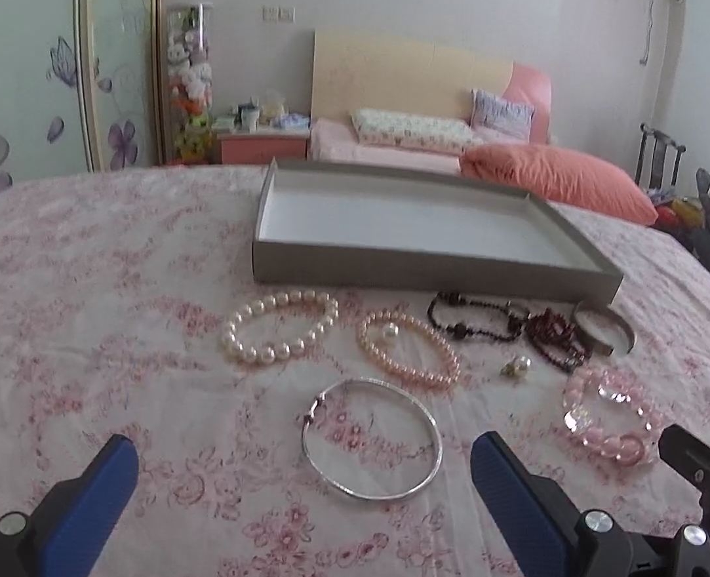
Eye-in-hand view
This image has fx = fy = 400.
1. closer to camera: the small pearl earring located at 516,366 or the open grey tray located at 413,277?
The small pearl earring is closer.
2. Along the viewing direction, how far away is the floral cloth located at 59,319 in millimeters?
Looks like 223 mm.
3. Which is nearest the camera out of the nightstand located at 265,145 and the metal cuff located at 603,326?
The closer one is the metal cuff.
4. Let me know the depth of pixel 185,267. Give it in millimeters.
It's about 293 mm away.
